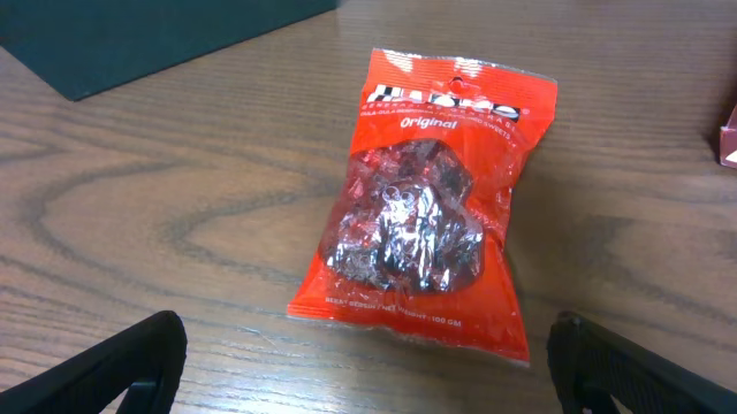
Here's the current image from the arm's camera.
gripper lateral delta to the red foil snack bag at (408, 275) (mm): right 19
jaw tips to the red foil snack bag forward along the approach axis (mm): 71
